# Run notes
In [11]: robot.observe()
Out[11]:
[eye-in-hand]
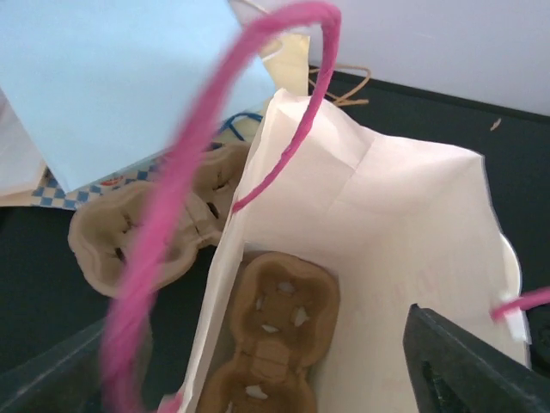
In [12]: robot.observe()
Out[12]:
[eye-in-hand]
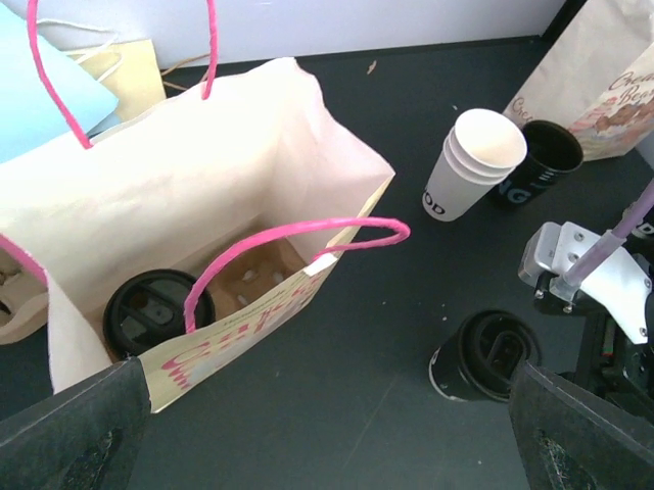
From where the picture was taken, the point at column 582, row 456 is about 0.07 meters away.
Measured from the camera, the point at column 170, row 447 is 0.39 meters away.
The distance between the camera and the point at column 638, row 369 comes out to 0.24 meters.
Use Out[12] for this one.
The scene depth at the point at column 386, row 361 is 0.47 meters.
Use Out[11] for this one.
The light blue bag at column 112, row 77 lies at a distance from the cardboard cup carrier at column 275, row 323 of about 0.32 meters.
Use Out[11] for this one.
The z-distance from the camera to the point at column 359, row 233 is 0.26 meters.
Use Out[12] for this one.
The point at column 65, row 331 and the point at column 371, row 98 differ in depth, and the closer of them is the point at column 65, row 331.
